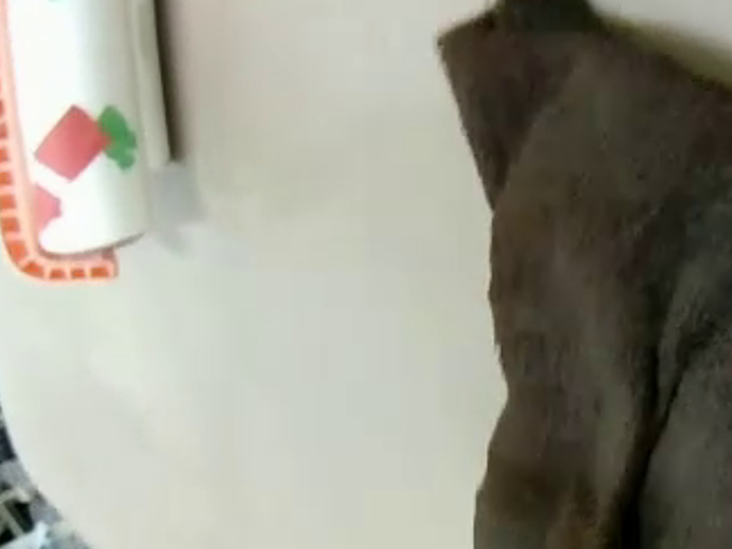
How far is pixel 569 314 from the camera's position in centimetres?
15.3

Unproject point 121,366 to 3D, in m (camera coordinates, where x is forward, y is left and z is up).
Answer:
(0.431, 0.133, -0.047)

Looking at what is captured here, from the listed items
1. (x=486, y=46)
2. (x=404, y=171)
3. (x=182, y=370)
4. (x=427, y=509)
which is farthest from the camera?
(x=182, y=370)

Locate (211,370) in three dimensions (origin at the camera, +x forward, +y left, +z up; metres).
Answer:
(0.344, 0.066, -0.040)

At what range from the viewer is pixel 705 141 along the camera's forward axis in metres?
0.134

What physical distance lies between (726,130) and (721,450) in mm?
55

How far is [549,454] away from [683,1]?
9.4cm

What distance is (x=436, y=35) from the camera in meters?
0.196

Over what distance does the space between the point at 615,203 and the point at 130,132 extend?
0.197 metres

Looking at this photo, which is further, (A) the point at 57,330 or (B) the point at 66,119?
(A) the point at 57,330

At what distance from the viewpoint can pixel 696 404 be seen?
13.0 centimetres

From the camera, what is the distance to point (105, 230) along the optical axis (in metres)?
0.285

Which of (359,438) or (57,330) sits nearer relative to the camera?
(359,438)

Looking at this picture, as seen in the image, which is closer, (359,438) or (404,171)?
(404,171)

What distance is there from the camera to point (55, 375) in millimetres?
545

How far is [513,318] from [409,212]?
0.064 metres

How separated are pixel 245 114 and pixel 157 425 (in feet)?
0.672

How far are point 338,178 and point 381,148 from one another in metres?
0.023

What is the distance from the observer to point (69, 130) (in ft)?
0.902

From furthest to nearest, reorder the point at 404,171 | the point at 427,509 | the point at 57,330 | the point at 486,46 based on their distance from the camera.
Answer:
the point at 57,330 > the point at 427,509 > the point at 404,171 > the point at 486,46

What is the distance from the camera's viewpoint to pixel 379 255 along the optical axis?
0.771 feet

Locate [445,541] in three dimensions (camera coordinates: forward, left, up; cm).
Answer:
(24.8, -2.4, -8.3)

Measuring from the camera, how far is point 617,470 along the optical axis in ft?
0.476
